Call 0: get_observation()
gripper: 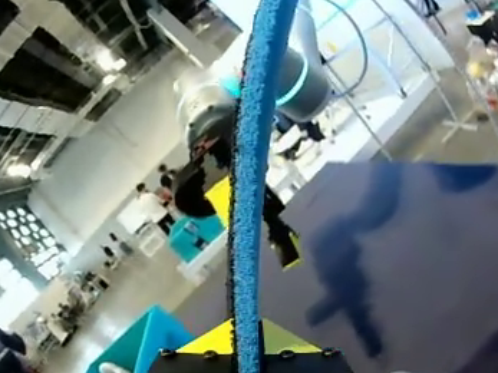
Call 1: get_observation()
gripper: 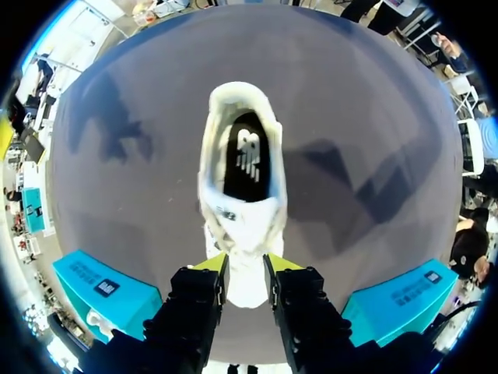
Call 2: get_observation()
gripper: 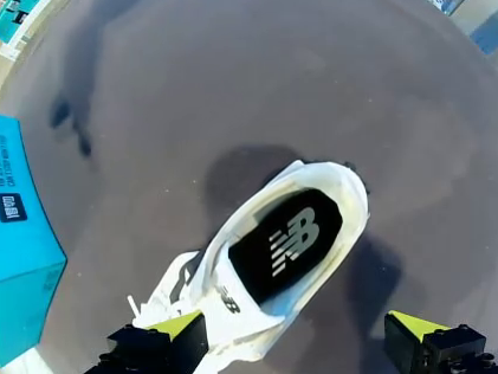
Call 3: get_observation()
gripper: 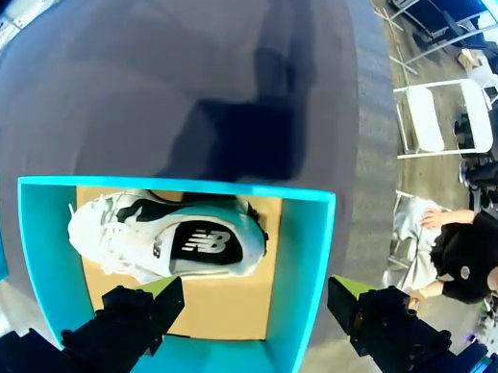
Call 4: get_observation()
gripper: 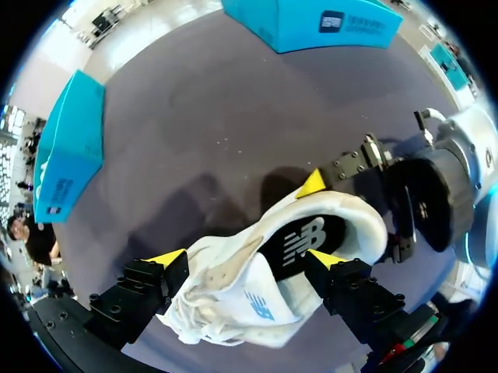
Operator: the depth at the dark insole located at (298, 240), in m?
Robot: 0.16
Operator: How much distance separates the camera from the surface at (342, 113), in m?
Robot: 0.19
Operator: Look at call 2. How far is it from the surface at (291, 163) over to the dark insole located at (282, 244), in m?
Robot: 0.08
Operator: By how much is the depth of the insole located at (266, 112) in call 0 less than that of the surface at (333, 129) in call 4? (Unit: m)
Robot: 0.13
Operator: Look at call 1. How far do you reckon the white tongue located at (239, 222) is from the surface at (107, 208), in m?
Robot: 0.33
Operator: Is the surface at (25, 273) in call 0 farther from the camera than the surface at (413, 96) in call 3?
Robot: Yes.
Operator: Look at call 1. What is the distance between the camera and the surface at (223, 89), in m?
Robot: 0.11
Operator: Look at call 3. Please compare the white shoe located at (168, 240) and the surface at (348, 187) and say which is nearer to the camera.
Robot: white shoe located at (168, 240)
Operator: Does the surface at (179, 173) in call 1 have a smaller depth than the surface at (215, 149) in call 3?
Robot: Yes.
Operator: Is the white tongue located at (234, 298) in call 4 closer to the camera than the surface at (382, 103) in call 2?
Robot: Yes.
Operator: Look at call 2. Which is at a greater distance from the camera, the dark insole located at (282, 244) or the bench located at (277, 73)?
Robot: bench
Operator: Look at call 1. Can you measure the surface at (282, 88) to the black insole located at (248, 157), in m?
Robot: 0.13
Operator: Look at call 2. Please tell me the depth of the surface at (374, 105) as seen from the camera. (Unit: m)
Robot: 0.23
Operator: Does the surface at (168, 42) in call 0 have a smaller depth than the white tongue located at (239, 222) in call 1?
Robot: No.
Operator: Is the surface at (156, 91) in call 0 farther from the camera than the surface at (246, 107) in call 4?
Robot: Yes.
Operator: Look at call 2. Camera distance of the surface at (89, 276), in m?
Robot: 0.28
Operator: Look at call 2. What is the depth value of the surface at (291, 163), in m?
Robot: 0.24
